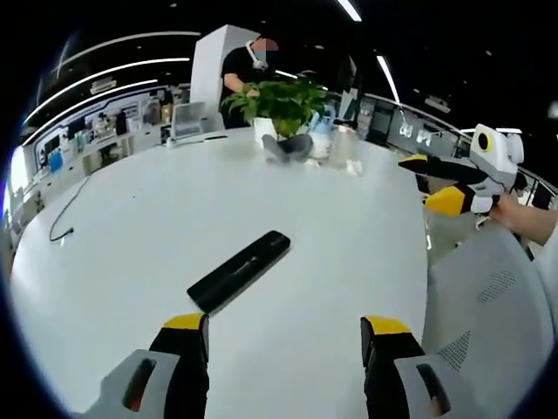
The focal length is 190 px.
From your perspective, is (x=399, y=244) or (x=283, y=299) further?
(x=399, y=244)

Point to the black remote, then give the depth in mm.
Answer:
(239, 271), 206 mm

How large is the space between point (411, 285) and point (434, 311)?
59 millimetres

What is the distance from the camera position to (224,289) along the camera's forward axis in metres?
0.185

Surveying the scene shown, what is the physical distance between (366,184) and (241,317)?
0.490 metres

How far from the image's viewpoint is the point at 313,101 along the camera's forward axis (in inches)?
20.10

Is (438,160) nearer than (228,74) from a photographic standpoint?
Yes

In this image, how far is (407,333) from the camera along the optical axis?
0.073 metres

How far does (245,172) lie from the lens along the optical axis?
0.467 meters

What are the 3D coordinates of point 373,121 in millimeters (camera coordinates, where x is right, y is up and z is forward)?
(2559, 3184, 4532)

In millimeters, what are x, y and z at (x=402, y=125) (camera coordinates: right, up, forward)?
(3196, 2866, 3922)

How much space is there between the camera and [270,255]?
23.5 centimetres

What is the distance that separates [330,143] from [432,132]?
5.258 metres

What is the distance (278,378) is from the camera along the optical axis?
0.125m

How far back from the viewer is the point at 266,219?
312 mm

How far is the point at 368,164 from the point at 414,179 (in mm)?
248

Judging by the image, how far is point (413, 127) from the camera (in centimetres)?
371.5
